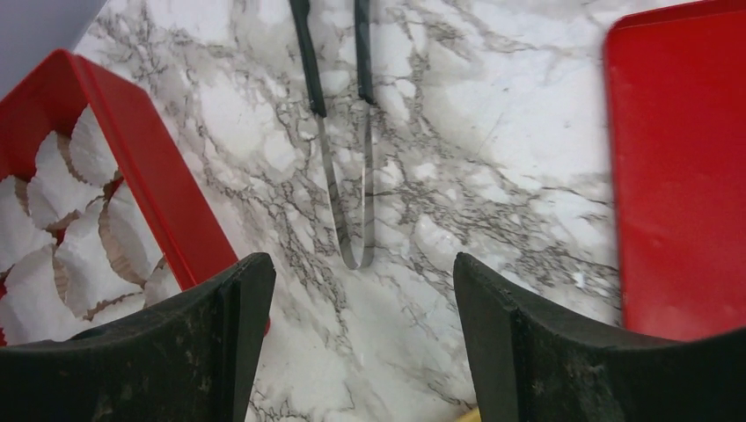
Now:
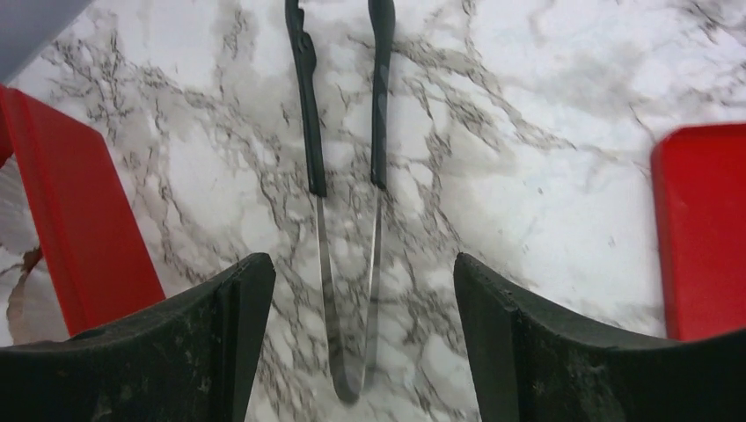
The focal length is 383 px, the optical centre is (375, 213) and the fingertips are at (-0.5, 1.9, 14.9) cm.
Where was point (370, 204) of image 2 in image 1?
[365, 119]
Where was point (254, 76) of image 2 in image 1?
[262, 25]
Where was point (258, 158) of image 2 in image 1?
[272, 93]
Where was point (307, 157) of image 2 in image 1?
[307, 87]
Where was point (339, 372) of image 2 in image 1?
[347, 250]
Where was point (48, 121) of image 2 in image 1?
[107, 82]
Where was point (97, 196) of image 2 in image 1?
[150, 136]
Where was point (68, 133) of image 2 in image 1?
[121, 91]
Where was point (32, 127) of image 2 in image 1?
[97, 87]
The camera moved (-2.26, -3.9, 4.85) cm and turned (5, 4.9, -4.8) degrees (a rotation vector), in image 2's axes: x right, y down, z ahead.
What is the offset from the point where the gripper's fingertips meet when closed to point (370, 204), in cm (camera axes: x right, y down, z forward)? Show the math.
In image 1: (365, 119)
Lens distortion: small
Corrected for the turn = (365, 119) rotated by (-5, -4.9, 4.8) degrees = (339, 152)
Disparity in y = 152 − 204 = -52 px
Pixels from centre = 152 − 213 = -61 px
Depth = (focal length × move down − pixels from centre × move ahead) ÷ disparity = (383 × (-3.9) − (-61) × 4.85) ÷ (-52) = (-1493.7 − (-295.85)) ÷ (-52) = -1197.85 ÷ (-52) = 23.0 cm
Right of the camera = (x − centre x) × depth ÷ focal length = (370 − 375) × 23.0 ÷ 383 = -0.3 cm
Down from the camera = (y − centre y) × depth ÷ focal length = (204 − 213) × 23.0 ÷ 383 = -0.5 cm
From the fingertips = (right, down, depth) − fingertips = (-0.3, -0.5, 23.0) − (-0.5, 1.9, 14.9) = (0.2, -2.4, 8.1) cm
Between the fingers? no
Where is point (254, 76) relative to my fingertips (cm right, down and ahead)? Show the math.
In image 1: (262, 25)
Lens distortion: small, but the point shifts too little to triangulate reliably
Estimated depth ≈ 26.0 cm
Right of the camera = (x − centre x) × depth ÷ focal length = (254 − 375) × 26.0 ÷ 383 = -8.2 cm
Down from the camera = (y − centre y) × depth ÷ focal length = (76 − 213) × 26.0 ÷ 383 = -9.3 cm
From the fingertips = (right, down, depth) − fingertips = (-8.2, -9.3, 26.0) − (-0.5, 1.9, 14.9) = (-7.7, -11.2, 11.1) cm
Between the fingers? no
